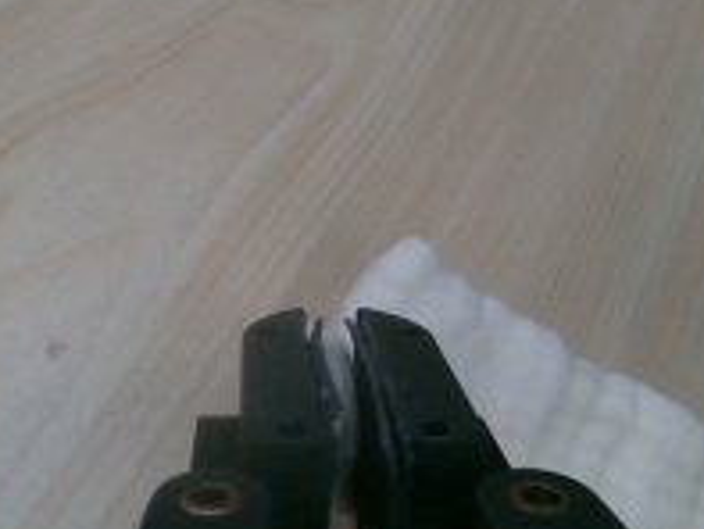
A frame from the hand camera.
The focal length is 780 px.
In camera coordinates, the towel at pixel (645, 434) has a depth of 15.2 centimetres.
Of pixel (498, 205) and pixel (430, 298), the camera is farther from pixel (498, 205).
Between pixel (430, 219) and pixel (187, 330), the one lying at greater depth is pixel (430, 219).
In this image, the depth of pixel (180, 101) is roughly 16.7 centimetres.
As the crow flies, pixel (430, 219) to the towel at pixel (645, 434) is 6.2 centimetres.
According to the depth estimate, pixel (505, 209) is 18.8 centimetres from the camera.
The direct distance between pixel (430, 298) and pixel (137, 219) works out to 6.0 centimetres.
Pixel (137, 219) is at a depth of 14.7 centimetres.
